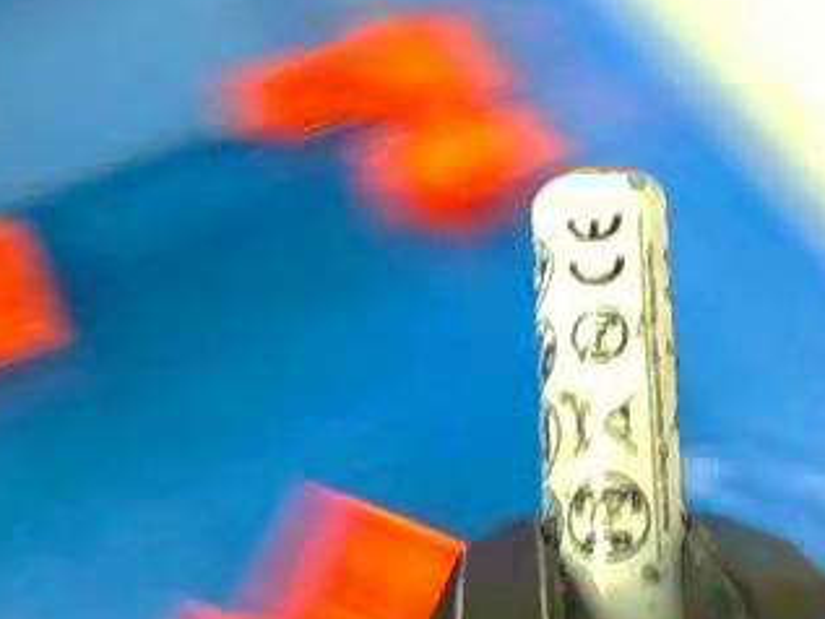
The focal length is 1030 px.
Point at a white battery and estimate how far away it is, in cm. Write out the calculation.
Location: (602, 414)
Edges: (541, 417), (674, 412)
Size in pixels = sqrt((674 - 541)^2 + (417 - 412)^2) = 133 px
Physical size: about 1.3 cm
Distance from the camera = focal length * physical size / size in pixels = 1030 * 1.3 / 133 = 10.1 cm
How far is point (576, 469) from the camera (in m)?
0.098
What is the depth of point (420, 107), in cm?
24.2
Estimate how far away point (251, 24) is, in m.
0.241
